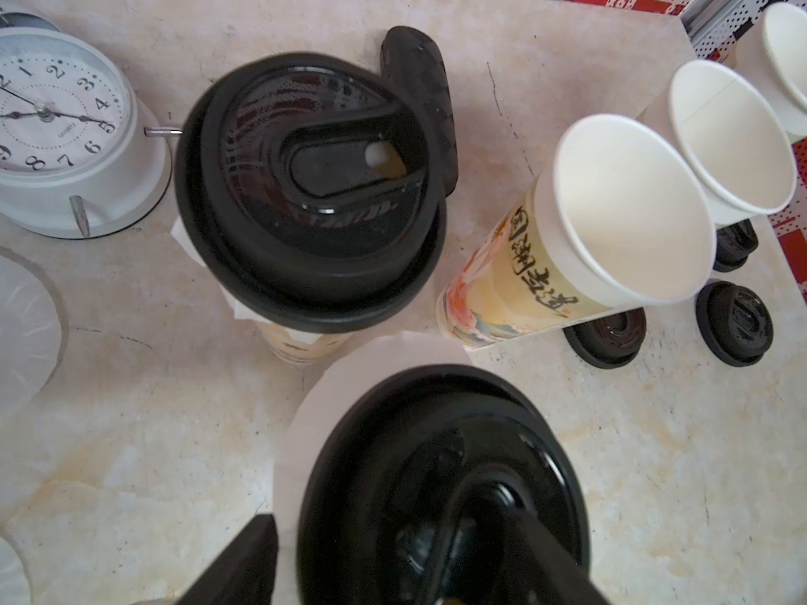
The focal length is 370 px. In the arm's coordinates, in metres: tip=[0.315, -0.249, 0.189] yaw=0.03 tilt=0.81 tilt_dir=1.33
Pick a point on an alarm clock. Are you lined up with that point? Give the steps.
Alarm clock: pixel (36, 125)
Where the gripper would land if lowered vertically: (390, 531)
Error right in the picture ≈ -0.188 m
Error up in the picture ≈ 0.195 m
Picture right, in the arm's axes = (cos(yaw), sin(yaw)) = (cos(0.03), sin(0.03)) = (1.000, 0.030)
Picture up, in the arm's axes = (-sin(yaw), cos(yaw)) = (-0.030, 1.000)
Move = error right * picture right + error up * picture up = -0.188 * (1.000, 0.030) + 0.195 * (-0.030, 1.000) = (-0.194, 0.189) m
Goal = tip + move = (0.315, -0.249) + (-0.194, 0.189) = (0.121, -0.060) m
Distance to move = sqrt((-0.194)^2 + 0.189^2) = 0.271 m
Lined up (within 0.02 m)? 0.271 >= 0.02, so no
